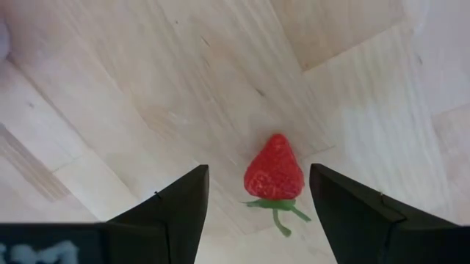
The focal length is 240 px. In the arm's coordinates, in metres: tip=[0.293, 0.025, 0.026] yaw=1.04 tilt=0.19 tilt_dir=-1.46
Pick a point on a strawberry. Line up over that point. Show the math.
Strawberry: at (273, 174)
Spot straight below the gripper: (262, 141)
Gap right in the image ~ 0.008 m
Gap up in the image ~ -0.012 m
Image right, in the arm's axes = (cos(yaw), sin(yaw)) = (cos(1.04), sin(1.04)) = (0.506, 0.862)
Image up, in the arm's axes = (-sin(yaw), cos(yaw)) = (-0.862, 0.506)
Move = gap right * image right + gap up * image up = 0.008 * (0.506, 0.862) + (-0.012) * (-0.862, 0.506) = (0.014, 0.001) m
New position = tip + move = (0.293, 0.025) + (0.014, 0.001) = (0.307, 0.026) m
Length of the move = sqrt(0.014**2 + 0.001**2) = 0.014 m
Lined up to begin with (within 0.02 m)? 0.014 < 0.02, so yes
